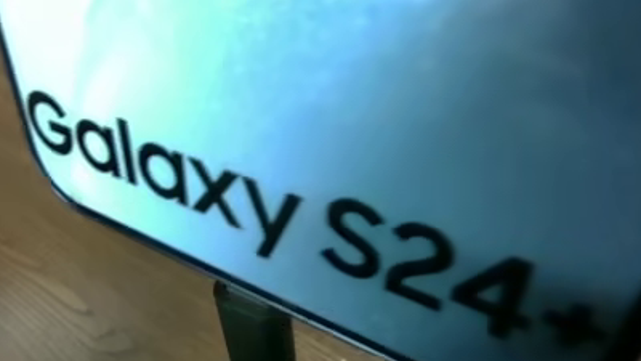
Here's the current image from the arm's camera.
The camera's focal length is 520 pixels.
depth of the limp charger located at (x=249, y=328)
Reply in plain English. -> The limp charger located at (x=249, y=328) lies at roughly 3.1 in from the camera.
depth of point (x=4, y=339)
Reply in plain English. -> Point (x=4, y=339) lies at roughly 19.8 in from the camera.
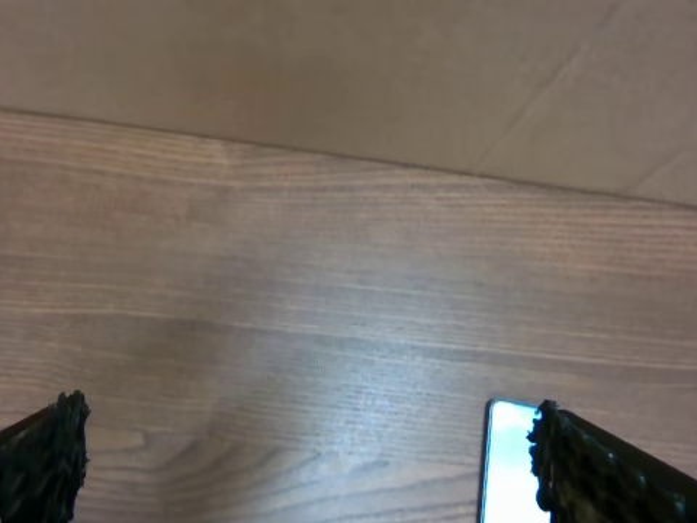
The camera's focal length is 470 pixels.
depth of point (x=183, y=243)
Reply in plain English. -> Point (x=183, y=243) lies at roughly 15.4 in from the camera.
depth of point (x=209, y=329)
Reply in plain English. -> Point (x=209, y=329) lies at roughly 14.8 in from the camera.
